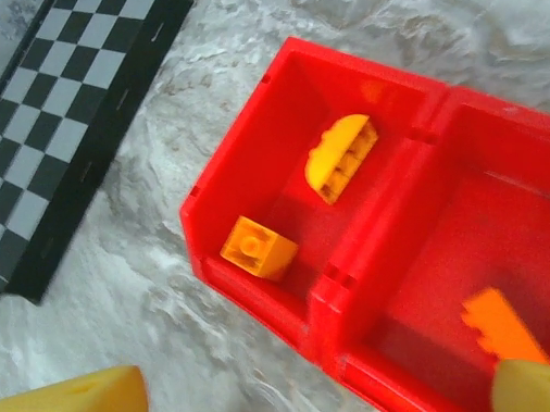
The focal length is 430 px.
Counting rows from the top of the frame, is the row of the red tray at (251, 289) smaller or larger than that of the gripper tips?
Smaller.
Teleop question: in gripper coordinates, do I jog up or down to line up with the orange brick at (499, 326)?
Down.
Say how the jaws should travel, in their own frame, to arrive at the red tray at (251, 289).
Left by 1.7 inches, down by 3.4 inches and forward by 6.5 inches.
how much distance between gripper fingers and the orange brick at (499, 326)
Approx. 6.7 inches.
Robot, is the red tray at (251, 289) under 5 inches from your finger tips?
No.
